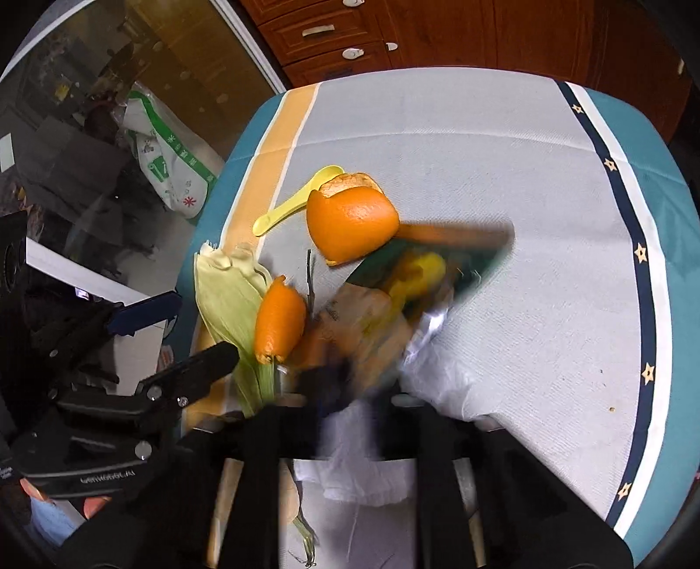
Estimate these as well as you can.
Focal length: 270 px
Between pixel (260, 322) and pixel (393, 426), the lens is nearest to pixel (393, 426).
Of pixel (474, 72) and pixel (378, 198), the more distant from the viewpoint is pixel (474, 72).
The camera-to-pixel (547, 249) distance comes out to 6 inches.
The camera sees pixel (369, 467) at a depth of 5 inches.
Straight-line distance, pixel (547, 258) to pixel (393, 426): 6 inches.
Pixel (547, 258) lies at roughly 5 inches from the camera.
